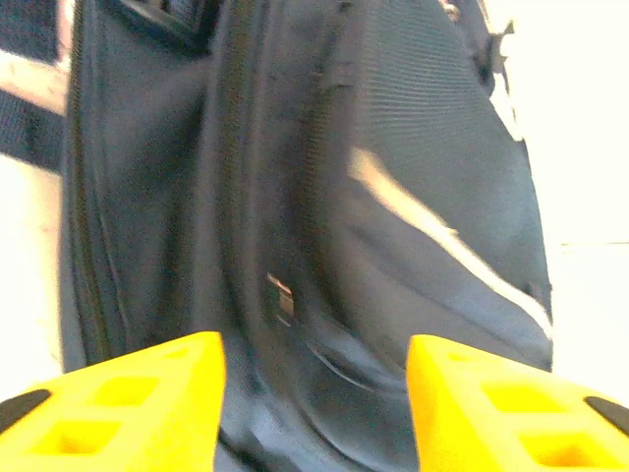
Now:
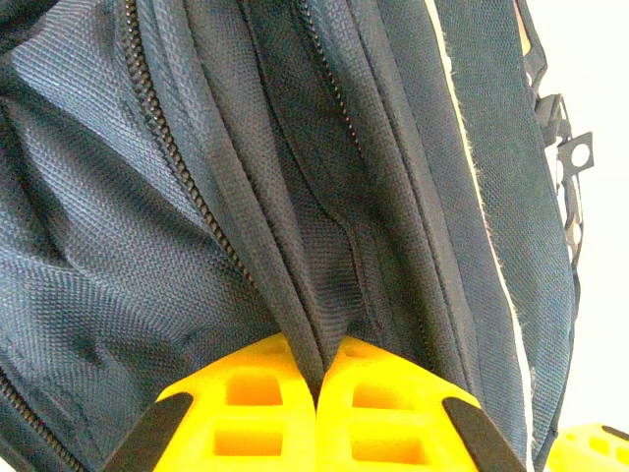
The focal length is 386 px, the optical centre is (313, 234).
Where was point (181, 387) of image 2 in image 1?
on the gripper
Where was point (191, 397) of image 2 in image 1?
on the gripper
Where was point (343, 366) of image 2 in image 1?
moved
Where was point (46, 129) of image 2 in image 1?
out of view
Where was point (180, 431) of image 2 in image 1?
on the gripper
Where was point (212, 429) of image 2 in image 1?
on the gripper
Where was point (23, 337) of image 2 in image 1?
out of view
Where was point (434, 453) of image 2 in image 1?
on the gripper
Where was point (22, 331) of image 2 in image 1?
out of view
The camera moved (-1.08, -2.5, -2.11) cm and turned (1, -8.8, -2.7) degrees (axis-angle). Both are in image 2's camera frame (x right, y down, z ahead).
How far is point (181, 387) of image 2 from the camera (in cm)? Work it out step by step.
Same point in image 1: it moves with the camera, so can't triangulate
Depth by eye ≈ 6.6 cm
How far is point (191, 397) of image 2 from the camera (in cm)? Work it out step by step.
Same point in image 1: it moves with the camera, so can't triangulate
Depth by eye ≈ 6.3 cm
